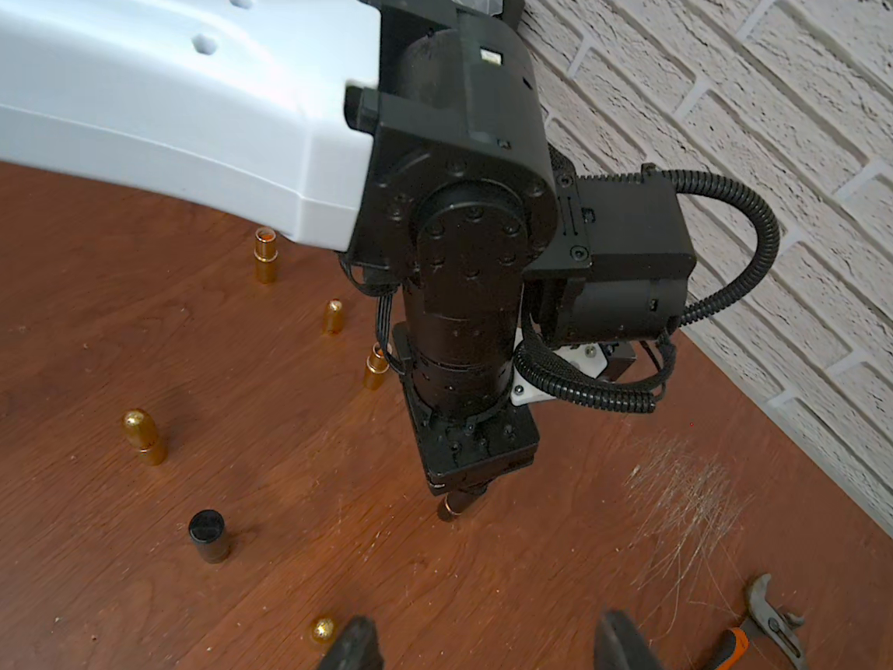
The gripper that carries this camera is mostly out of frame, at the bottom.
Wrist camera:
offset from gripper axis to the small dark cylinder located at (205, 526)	left 18 cm, down 15 cm
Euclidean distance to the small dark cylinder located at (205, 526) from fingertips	29 cm
